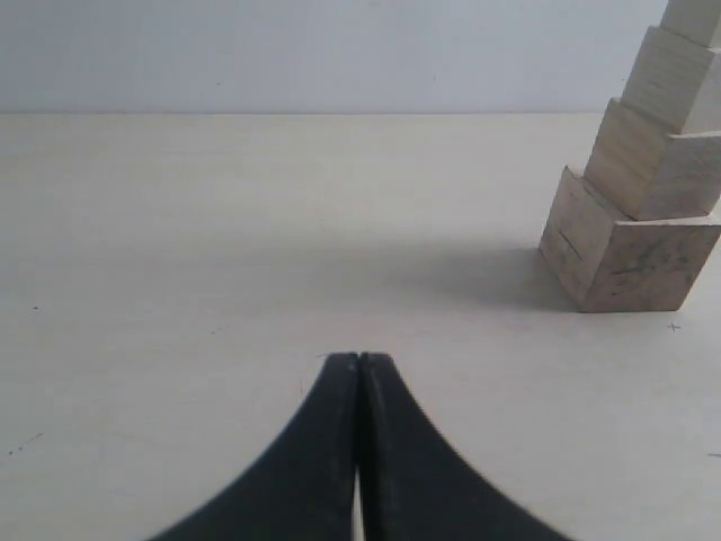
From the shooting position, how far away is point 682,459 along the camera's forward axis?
0.312 m

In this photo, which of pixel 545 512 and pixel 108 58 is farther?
pixel 108 58

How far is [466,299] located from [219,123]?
36.3 centimetres

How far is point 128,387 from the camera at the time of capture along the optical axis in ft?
1.074

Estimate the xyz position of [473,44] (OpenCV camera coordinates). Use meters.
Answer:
(0.132, -0.230, 0.638)

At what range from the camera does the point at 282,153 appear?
22.54 inches

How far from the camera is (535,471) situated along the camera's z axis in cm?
30.0

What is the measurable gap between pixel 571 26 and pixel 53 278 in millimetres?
591

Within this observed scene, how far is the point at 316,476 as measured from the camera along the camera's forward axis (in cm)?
7.2

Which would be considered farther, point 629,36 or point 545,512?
point 629,36

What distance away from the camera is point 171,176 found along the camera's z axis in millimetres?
523

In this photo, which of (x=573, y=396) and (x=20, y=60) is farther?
(x=20, y=60)

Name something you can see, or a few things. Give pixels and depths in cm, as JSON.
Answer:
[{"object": "tower", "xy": [644, 192], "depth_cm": 35.6}]

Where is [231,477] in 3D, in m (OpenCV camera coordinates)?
(-0.065, 0.119, 0.287)

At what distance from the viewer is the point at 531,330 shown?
38.6 centimetres

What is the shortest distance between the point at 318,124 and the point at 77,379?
0.394 m

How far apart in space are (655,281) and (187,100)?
19.73 inches

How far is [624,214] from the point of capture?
14.79 inches
